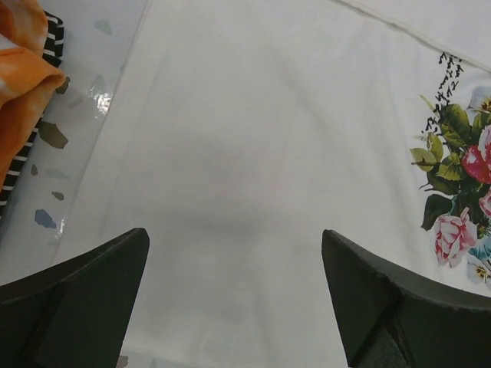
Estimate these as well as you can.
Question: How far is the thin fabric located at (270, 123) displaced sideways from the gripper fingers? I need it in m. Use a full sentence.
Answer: With respect to the gripper tips, the lateral displacement of the thin fabric located at (270, 123) is 0.024m right.

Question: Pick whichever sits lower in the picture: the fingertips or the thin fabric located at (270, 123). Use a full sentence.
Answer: The fingertips are lower in the picture.

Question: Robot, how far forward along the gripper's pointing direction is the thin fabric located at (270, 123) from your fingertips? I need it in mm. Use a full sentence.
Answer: The gripper's remaining advance to be level with the thin fabric located at (270, 123) is 108mm.

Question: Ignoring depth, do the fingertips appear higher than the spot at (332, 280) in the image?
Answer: Yes.

